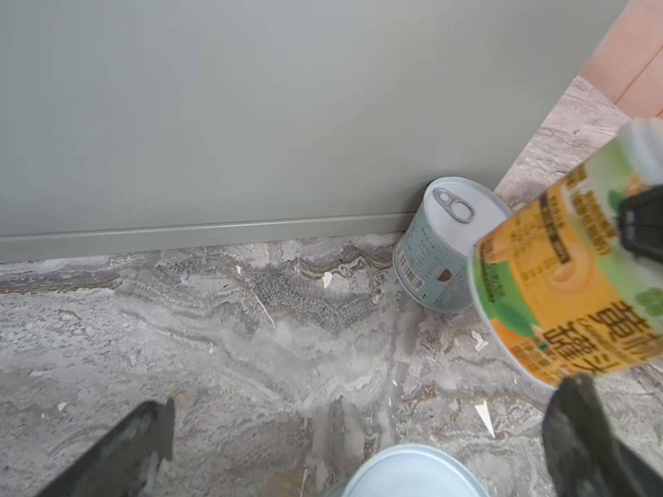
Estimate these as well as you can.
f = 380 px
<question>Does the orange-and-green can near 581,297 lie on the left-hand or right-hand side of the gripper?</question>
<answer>right</answer>
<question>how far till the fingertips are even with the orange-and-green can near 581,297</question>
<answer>approximately 4.6 cm</answer>
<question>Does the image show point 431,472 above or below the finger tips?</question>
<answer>below</answer>
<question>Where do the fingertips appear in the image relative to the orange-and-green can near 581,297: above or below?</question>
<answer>below</answer>
